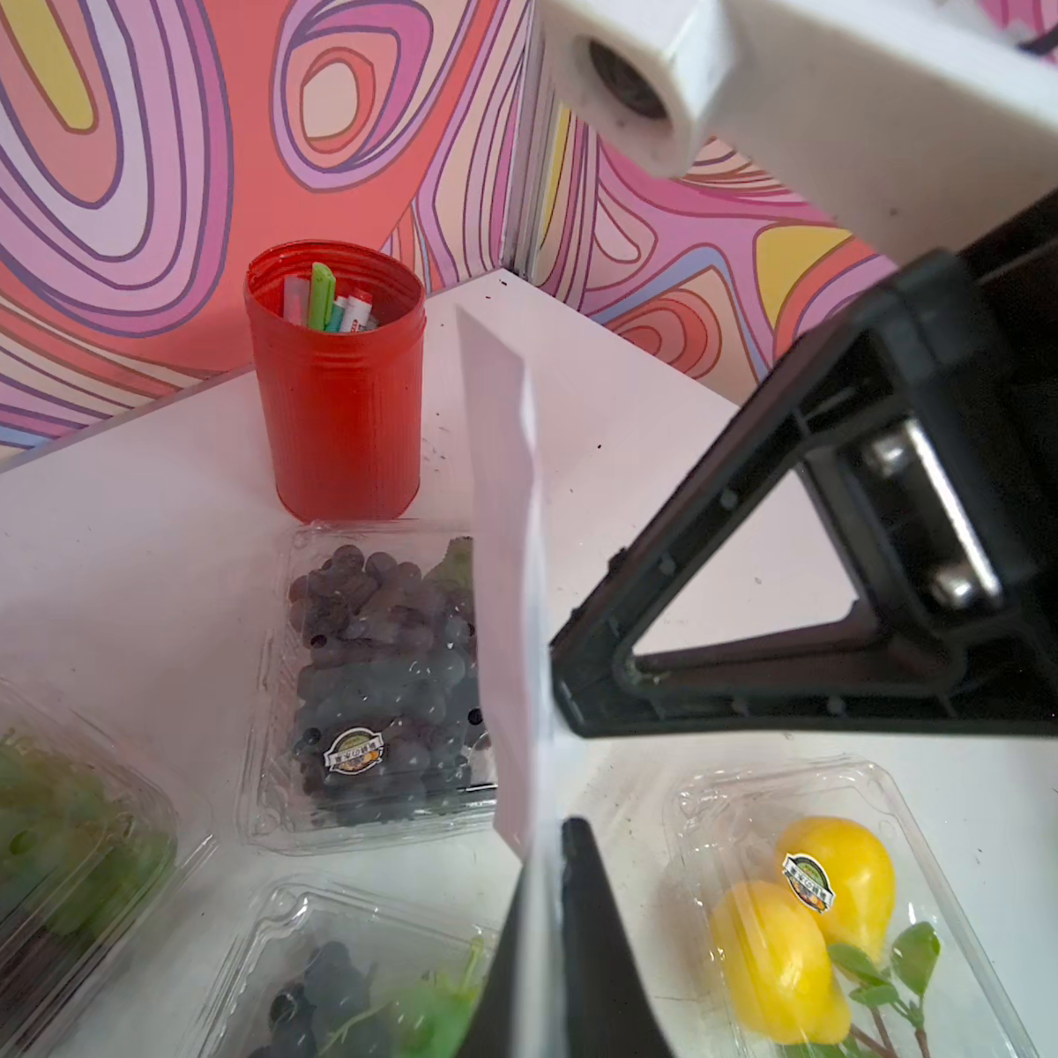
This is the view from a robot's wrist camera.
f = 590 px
<question>Which lies at a shorter distance from the camera: the lemon box at (x=825, y=905) or the red pen cup? Tell me briefly.</question>
<answer>Closer: the lemon box</answer>
<question>Can you estimate how wide the red pen cup actually is? [millimeters] Tell me briefly.</question>
<answer>Roughly 101 mm.</answer>
<question>At what distance from the camera does the dark grape box at (x=380, y=677) appear? [millimeters] Tell me briefly.</question>
<answer>Somewhere near 296 mm.</answer>
<question>Can you measure the red pen cup at (x=341, y=413) to the dark grape box at (x=380, y=677)? [millimeters] Tell me briefly.</question>
<answer>Estimated: 164 mm.</answer>
